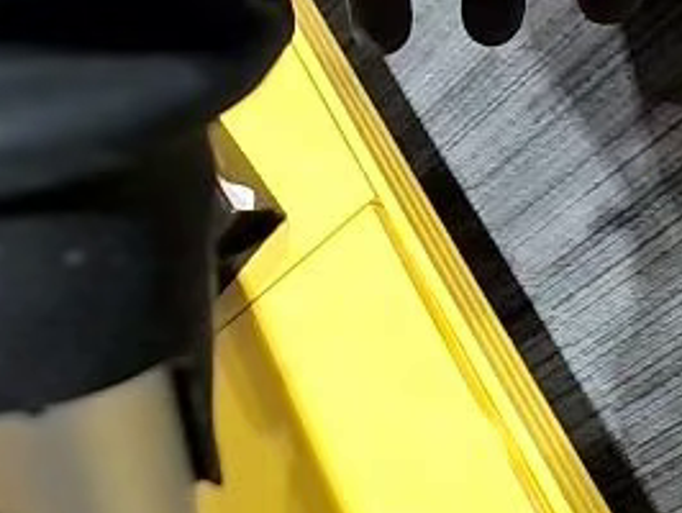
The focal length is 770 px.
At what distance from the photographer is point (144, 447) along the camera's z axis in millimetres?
74

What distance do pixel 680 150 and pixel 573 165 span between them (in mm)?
89

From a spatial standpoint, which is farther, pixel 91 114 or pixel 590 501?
pixel 590 501

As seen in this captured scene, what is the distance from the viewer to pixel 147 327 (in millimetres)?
68

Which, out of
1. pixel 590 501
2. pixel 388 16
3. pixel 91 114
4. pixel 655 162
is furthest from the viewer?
pixel 655 162

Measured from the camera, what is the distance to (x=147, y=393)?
0.233 feet

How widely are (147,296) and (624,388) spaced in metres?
0.61

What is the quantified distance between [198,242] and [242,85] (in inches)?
0.58

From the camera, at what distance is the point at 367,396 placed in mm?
491

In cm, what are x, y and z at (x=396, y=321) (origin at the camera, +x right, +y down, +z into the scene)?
(3.3, 3.9, 47.9)

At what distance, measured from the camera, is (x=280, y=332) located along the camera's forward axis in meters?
0.53

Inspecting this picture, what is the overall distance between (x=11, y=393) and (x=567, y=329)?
616 mm

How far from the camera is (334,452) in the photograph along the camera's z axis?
0.51 meters

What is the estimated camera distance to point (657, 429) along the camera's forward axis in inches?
23.80

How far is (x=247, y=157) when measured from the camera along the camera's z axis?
0.54 metres

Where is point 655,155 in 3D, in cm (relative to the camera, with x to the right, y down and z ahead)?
(24.4, -7.8, 58.0)

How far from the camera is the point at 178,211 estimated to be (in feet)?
0.22

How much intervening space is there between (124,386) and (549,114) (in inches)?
23.99

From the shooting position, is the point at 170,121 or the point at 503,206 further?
the point at 503,206

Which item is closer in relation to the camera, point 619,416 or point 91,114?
point 91,114

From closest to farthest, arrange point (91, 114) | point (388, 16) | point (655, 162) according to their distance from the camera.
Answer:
1. point (91, 114)
2. point (388, 16)
3. point (655, 162)

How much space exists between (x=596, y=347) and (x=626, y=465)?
95 mm

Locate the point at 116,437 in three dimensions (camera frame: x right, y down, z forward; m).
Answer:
(-0.019, 0.015, 0.071)
